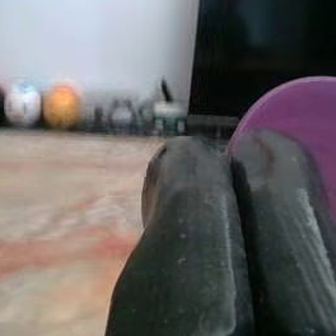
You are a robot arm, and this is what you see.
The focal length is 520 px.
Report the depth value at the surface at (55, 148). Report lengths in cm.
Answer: ~81.9 centimeters.
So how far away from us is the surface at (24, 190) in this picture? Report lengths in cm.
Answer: ~64.7 centimeters.
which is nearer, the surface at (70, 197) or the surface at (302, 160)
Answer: The surface at (302, 160).
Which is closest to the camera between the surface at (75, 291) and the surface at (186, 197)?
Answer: The surface at (186, 197).
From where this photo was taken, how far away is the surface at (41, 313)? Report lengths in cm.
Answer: ~42.0 centimeters.
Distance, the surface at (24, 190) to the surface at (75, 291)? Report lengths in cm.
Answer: ~23.2 centimeters.
